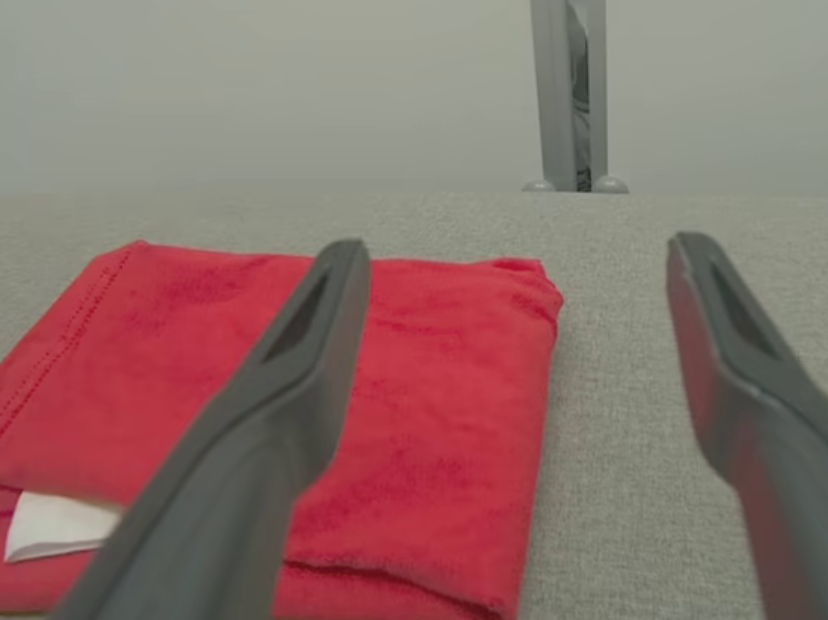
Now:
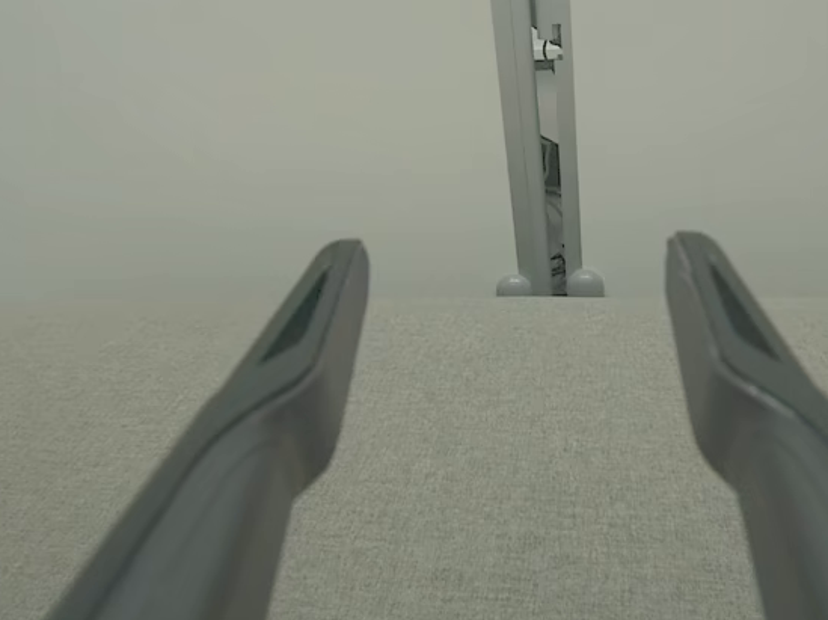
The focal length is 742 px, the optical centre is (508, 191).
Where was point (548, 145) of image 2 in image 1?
[577, 57]
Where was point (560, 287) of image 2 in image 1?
[585, 188]
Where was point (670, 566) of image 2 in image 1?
[688, 425]
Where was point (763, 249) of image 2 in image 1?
[792, 159]
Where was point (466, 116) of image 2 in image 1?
[494, 17]
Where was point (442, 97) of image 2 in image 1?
out of view
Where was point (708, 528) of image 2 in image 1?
hidden
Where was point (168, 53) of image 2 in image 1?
out of view
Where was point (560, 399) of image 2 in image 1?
[583, 278]
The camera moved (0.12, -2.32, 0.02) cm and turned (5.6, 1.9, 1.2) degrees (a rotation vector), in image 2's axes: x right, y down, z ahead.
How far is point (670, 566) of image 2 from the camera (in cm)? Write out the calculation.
Same point in image 1: (688, 425)
Lens distortion: small
With the camera's turn undone = (688, 425) rotated by (-5.6, -1.9, -1.2) degrees = (674, 502)
Disparity in y = 502 − 566 = -64 px
Pixels from centre = 502 − 191 = 311 px
Depth = (focal length × move down − pixels from centre × move ahead) / disparity = (742 × (-2.32) − 311 × 0.02) / (-64) = (-1721.44 − 6.22) / (-64) = -1727.66 / (-64) = 27.0 cm
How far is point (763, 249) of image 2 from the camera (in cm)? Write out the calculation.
Same point in image 1: (792, 159)
Lens distortion: small
With the camera's turn undone = (792, 159) rotated by (-5.6, -1.9, -1.2) degrees = (764, 226)
Disparity in y = 226 − 249 = -23 px
Pixels from centre = 226 − 191 = 35 px
Depth = (focal length × move down − pixels from centre × move ahead) / disparity = (742 × (-2.32) − 35 × 0.02) / (-23) = (-1721.44 − 0.7) / (-23) = -1722.14 / (-23) = 74.9 cm
